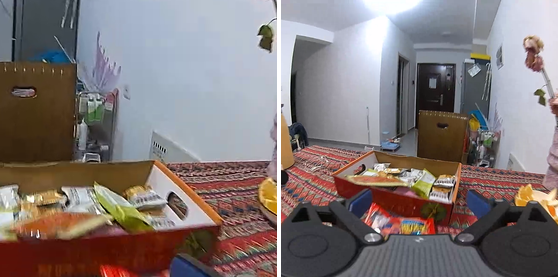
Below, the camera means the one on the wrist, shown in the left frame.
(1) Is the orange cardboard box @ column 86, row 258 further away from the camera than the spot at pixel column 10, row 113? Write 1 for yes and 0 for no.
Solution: 0
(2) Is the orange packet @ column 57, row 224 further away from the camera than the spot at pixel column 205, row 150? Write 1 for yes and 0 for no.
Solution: 0
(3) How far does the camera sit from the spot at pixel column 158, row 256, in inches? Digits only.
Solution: 16.2
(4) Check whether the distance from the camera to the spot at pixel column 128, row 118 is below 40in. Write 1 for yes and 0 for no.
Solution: 0
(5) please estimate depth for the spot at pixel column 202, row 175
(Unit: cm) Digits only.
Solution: 80.0
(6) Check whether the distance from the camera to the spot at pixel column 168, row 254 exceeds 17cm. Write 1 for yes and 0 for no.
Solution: 1
